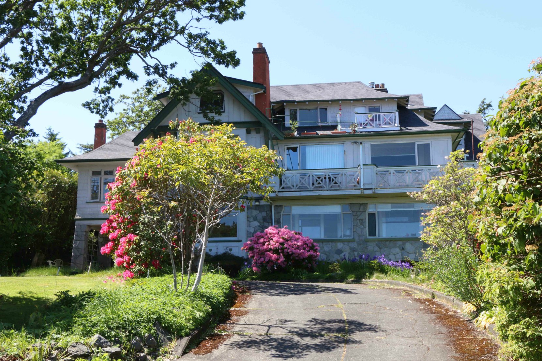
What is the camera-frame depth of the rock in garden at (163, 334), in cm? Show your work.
Edges: (154, 323), (171, 342)
Actual size parallel to the image plane ≈ 39.4 cm
Apparent size = sqrt((171 - 154)^2 + (342 - 323)^2) = 25 px
Focal length ≈ 500 px
Depth = focal length * actual size / apparent size = 500 * 39.4 / 25 = 788.0 cm
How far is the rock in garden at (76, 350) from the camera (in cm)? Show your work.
Edges: (66, 351), (88, 348)
Actual size parallel to the image plane ≈ 28.4 cm
Apparent size = sqrt((88 - 66)^2 + (351 - 348)^2) = 22 px
Depth = focal length * actual size / apparent size = 500 * 28.4 / 22 = 645.5 cm
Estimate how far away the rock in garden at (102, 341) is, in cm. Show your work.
Edges: (90, 341), (111, 344)
Actual size parallel to the image plane ≈ 29.0 cm
Apparent size = sqrt((111 - 90)^2 + (344 - 341)^2) = 21 px
Depth = focal length * actual size / apparent size = 500 * 29.0 / 21 = 690.5 cm
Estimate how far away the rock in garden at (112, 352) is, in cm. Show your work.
Edges: (100, 350), (121, 350)
Actual size parallel to the image plane ≈ 28.4 cm
Apparent size = 121 - 100 = 21 px
Depth = focal length * actual size / apparent size = 500 * 28.4 / 21 = 676.2 cm
